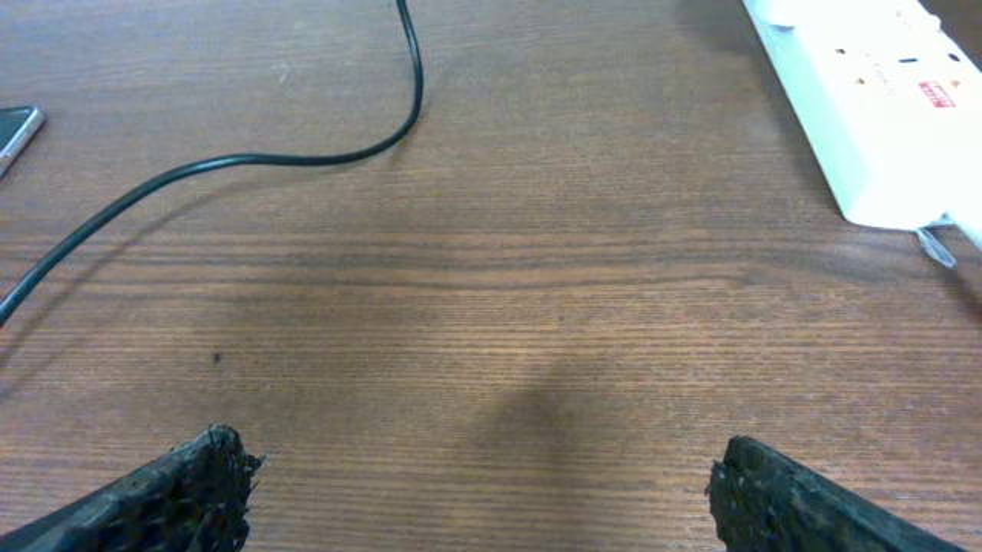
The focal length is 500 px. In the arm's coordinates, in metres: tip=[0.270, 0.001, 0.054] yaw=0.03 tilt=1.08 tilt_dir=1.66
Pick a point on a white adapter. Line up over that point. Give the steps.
White adapter: pixel (881, 78)
Where the gripper would land: (511, 524)
Error right in the picture ≈ 0.157 m
Error up in the picture ≈ 0.157 m
Picture right, in the arm's axes = (cos(yaw), sin(yaw)) = (cos(0.03), sin(0.03)) = (1.000, 0.030)
Picture up, in the arm's axes = (-sin(yaw), cos(yaw)) = (-0.030, 1.000)
Move = error right × picture right + error up × picture up = 0.157 × (1.000, 0.030) + 0.157 × (-0.030, 1.000) = (0.152, 0.162) m
New position = tip + move = (0.270, 0.001) + (0.152, 0.162) = (0.422, 0.163) m
Length of the move = √(0.152² + 0.162²) = 0.222 m
Already lined up (within 0.02 m)? 0.222 ≥ 0.02, so no
